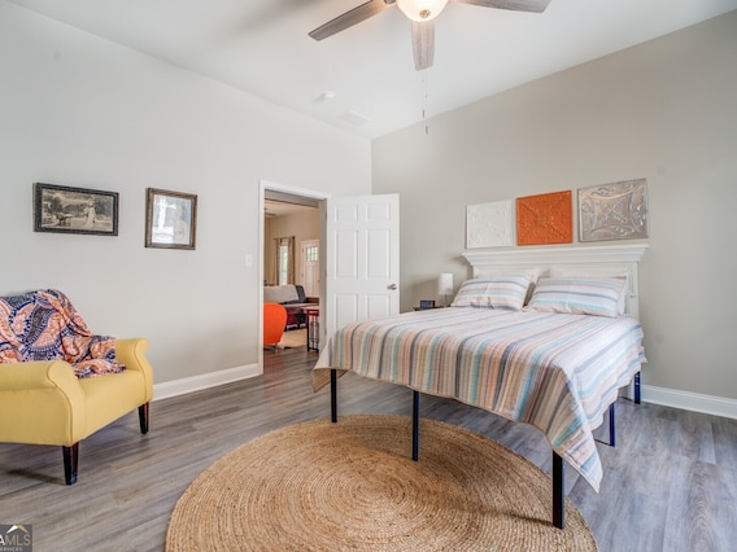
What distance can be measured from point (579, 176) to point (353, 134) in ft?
9.31

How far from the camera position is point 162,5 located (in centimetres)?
245

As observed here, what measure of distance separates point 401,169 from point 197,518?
4244 mm

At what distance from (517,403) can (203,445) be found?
1870mm

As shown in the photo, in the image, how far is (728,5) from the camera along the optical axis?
2.56 meters

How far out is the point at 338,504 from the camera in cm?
160

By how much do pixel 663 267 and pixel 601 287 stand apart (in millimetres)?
568

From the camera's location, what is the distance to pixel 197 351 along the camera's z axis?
3294 millimetres

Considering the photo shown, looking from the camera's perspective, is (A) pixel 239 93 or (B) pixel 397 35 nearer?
(B) pixel 397 35

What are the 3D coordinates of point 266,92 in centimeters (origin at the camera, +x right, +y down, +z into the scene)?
(-107, -193, 367)

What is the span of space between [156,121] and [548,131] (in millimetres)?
3649

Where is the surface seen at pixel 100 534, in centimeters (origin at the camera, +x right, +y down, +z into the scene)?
(-109, 105, 141)

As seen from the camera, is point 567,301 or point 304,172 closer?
point 567,301

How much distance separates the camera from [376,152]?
502cm

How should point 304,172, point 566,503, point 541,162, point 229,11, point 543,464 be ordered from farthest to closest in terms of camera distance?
1. point 304,172
2. point 541,162
3. point 229,11
4. point 543,464
5. point 566,503

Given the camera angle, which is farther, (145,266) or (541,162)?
(541,162)

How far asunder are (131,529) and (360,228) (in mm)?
3424

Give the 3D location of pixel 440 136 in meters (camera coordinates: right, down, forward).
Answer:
(0.88, -1.71, 4.32)

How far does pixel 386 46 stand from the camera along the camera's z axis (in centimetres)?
290

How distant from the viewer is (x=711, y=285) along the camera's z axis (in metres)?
2.69

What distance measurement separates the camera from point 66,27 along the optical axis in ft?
8.55

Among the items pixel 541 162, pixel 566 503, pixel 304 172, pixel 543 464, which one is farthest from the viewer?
pixel 304 172

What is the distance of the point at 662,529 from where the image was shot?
1447 mm
